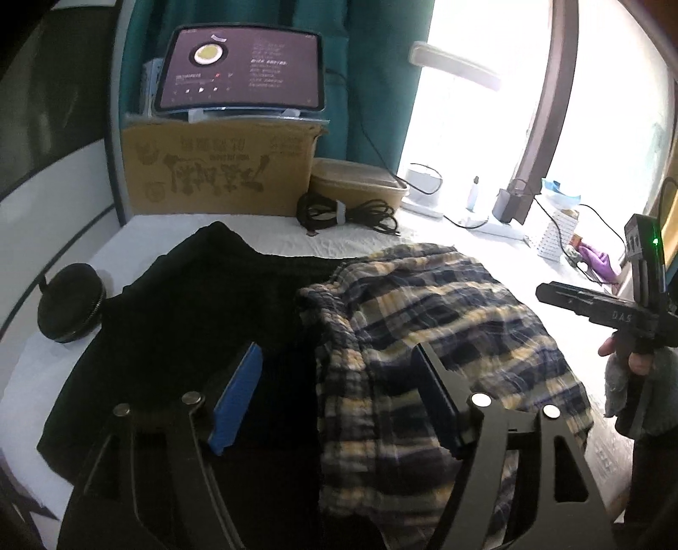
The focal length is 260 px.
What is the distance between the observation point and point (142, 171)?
11.02 inches

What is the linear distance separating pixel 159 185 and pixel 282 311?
0.283 meters

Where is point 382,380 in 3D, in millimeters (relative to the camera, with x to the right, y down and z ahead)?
(26, 56, 132)

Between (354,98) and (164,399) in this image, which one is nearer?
(164,399)

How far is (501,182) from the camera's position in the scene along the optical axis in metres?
0.548

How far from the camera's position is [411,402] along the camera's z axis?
4.80 inches

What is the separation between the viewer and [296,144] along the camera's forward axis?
0.985 ft

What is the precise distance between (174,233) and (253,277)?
0.158m

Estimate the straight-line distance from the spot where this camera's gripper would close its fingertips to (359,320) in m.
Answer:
0.038

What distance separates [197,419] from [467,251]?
42.9 centimetres

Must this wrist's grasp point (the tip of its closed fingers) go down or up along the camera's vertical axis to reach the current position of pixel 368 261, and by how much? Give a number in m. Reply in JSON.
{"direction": "up", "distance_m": 0.047}

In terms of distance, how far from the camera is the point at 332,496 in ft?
0.290

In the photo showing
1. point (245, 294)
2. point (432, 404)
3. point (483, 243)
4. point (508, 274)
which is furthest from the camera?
point (483, 243)

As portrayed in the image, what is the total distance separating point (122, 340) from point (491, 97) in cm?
75.2

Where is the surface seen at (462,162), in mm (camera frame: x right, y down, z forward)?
(307, -277, 527)

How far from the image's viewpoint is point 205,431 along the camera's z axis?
59 mm

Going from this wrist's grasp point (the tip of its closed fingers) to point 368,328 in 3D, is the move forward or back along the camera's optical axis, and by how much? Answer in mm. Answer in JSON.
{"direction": "forward", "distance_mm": 31}

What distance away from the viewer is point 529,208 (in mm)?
488

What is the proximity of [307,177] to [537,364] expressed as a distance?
1.101ft

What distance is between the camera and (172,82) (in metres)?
0.236

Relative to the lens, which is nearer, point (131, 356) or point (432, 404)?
point (432, 404)

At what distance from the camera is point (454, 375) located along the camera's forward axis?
3.29 inches

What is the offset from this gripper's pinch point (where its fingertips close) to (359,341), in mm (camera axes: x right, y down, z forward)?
(15, 3, 20)

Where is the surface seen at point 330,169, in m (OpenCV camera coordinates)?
(-0.007, -0.171, 0.388)

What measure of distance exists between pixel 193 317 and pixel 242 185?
0.212 meters

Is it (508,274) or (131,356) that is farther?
(508,274)

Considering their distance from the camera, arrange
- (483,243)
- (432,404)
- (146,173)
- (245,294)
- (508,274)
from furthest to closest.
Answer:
(483,243) → (508,274) → (146,173) → (245,294) → (432,404)
